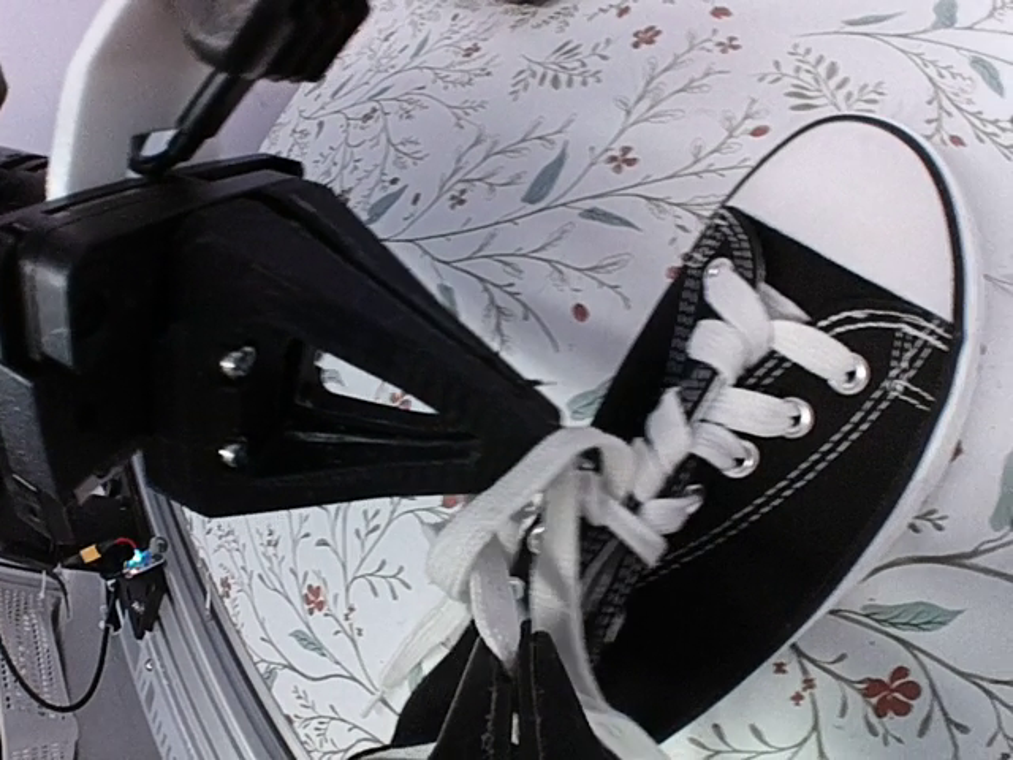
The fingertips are 7.0 cm off the table.
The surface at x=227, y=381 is 11.7 cm above the table.
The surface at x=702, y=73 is 0.0 cm above the table.
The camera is 15.9 cm above the table.
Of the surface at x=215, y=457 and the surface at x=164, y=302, the surface at x=164, y=302 is higher.
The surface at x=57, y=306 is 15.3 cm above the table.
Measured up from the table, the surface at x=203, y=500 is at 10.8 cm.
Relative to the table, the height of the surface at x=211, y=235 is 13.3 cm.
